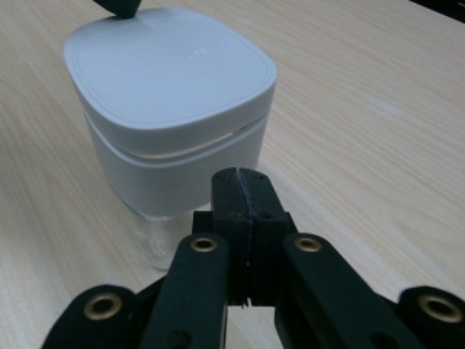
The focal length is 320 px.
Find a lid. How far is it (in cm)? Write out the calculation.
Position in the image: (173, 77)
Edge pixels: (83, 103), (258, 49)
Size in the image = √((258 − 83)² + (103 − 49)²) = 183 px
True size ≈ 7.4 cm
Depth = focal length × true size / size in the image = 320 × 7.4 / 183 = 12.9 cm
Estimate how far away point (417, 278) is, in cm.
19.8
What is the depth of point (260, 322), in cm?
17.8
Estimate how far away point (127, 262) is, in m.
0.194
